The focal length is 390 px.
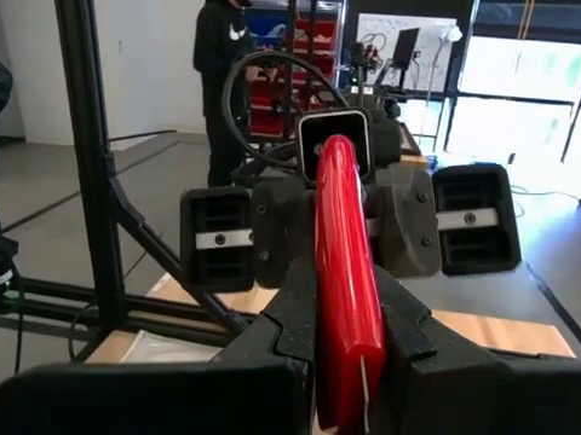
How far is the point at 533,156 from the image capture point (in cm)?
405.4

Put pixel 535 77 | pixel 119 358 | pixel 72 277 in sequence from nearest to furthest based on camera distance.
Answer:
1. pixel 119 358
2. pixel 72 277
3. pixel 535 77

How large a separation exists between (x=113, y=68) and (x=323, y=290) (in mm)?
4738

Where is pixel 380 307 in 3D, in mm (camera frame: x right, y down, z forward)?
(17, 17, 76)

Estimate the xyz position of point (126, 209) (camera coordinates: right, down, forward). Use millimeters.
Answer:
(-231, -11, 561)

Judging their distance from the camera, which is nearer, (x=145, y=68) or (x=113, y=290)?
(x=113, y=290)

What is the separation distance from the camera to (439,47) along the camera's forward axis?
3.64 meters

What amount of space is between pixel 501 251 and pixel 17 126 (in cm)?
519.8

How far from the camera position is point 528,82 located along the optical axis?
12.388 feet

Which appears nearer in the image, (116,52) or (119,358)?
(119,358)

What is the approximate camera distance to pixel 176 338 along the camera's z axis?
2.049 feet

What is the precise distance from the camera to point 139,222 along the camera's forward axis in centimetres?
56.6

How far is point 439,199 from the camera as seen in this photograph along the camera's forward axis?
0.731 ft

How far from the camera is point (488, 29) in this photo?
3.65 metres

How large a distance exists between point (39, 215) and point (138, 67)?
207.9 cm

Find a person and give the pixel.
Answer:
[223, 73]

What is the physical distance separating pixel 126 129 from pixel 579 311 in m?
4.37

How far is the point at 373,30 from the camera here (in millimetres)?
3624
